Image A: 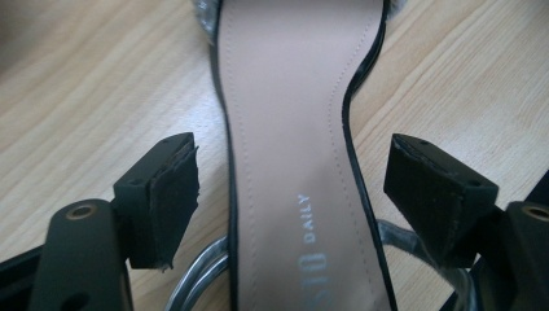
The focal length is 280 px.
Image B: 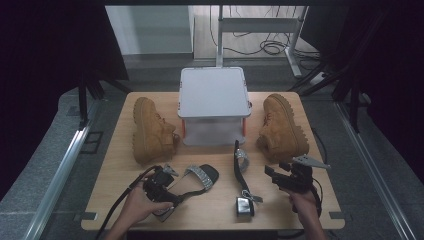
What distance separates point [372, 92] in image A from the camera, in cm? 14.7 centimetres
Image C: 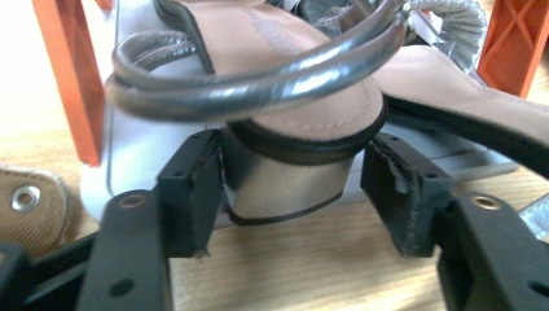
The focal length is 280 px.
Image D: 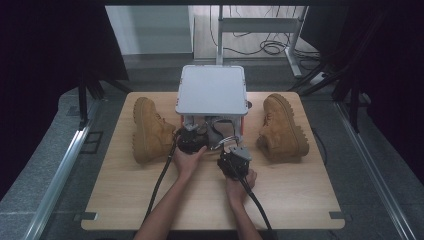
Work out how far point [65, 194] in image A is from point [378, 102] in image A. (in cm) 15.8 centimetres
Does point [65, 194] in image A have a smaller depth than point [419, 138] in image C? yes
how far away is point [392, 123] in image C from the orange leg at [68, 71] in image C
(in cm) 14.9 centimetres
